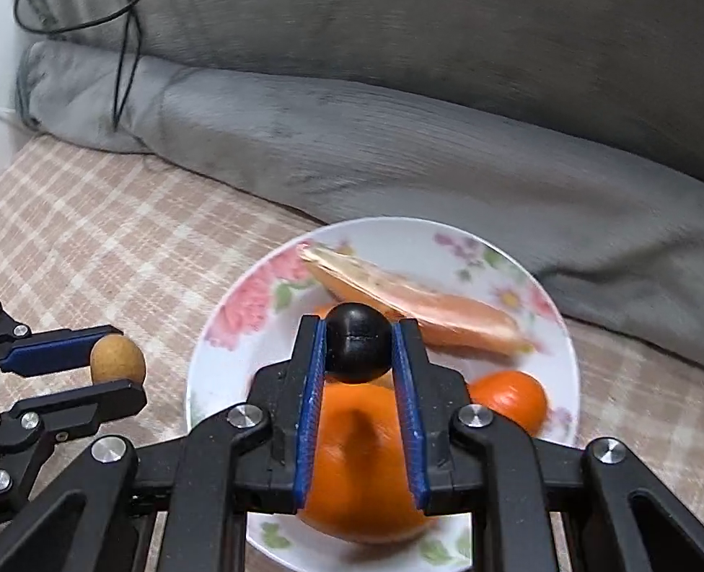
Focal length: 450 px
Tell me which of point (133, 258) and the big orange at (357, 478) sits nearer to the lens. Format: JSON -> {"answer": "big orange at (357, 478)"}
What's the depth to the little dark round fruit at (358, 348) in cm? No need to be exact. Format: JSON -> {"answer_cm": 12}
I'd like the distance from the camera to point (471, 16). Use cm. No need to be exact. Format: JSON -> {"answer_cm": 17}
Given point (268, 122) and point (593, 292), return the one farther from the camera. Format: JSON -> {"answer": "point (268, 122)"}
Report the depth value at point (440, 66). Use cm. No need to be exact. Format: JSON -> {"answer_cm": 21}
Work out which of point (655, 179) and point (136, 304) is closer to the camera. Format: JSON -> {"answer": "point (655, 179)"}
